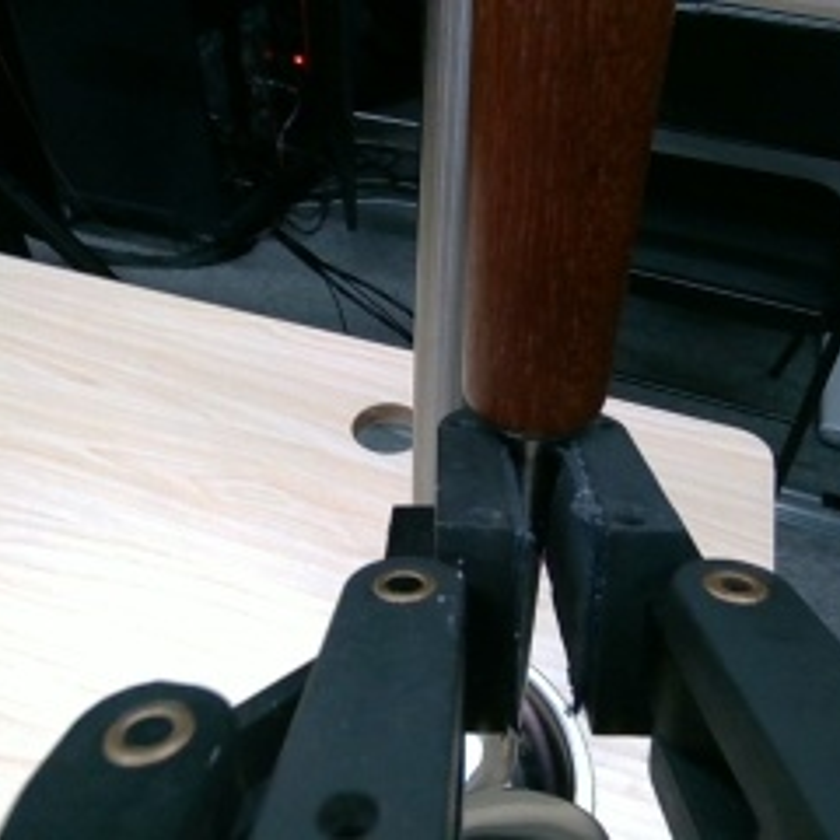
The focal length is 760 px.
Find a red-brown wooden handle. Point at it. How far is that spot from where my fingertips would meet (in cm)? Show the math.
Where the fingertips would meet: pixel (517, 463), depth: about 11.2 cm
Red-brown wooden handle: pixel (568, 54), depth: about 7.0 cm
Forward = object depth - fingertip depth = 7.0 - 11.2 = -4.2 cm
Right of the fingertips: about 0.1 cm
Down from the fingertips: about -4.0 cm
Total distance = sqrt(forward^2 + right^2 + down^2) = sqrt((-4.2)^2 + 0.1^2 + (-4.0)^2) = 5.8 cm
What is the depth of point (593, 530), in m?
0.080
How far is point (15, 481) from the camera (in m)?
0.457
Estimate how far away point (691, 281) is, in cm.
110.8
